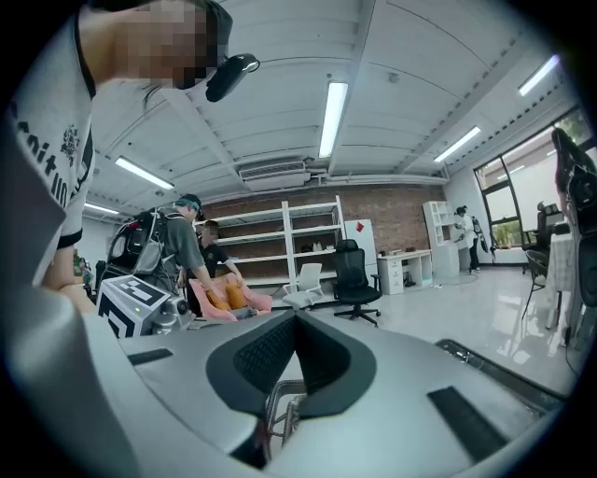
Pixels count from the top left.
What's the front-to-back distance from the office chair at 352,270 to the spot at 313,221, relative to the camera?
(a) 0.69 m
(b) 1.45 m
Answer: (a) 0.69 m
For the log: distance between the office chair at 352,270 and the spot at 422,215?
(a) 2.12 m
(b) 1.23 m
(c) 0.41 m
(d) 0.71 m
Answer: (a) 2.12 m
Of the spot at 422,215 and the spot at 314,131, which one is farther from the camera?
(a) the spot at 422,215
(b) the spot at 314,131
Answer: (a) the spot at 422,215
How far is the spot at 271,197 from me, looking through this camera?
(a) 1.19 m
(b) 2.40 m
Answer: (b) 2.40 m
Find the distance between the spot at 392,186 and the camera.
(a) 2.40 m
(b) 14.39 m
(c) 7.92 m
(d) 4.36 m
Answer: (a) 2.40 m
How much distance separates the camera from the spot at 198,154?
(a) 3.09 m
(b) 1.42 m
Answer: (b) 1.42 m
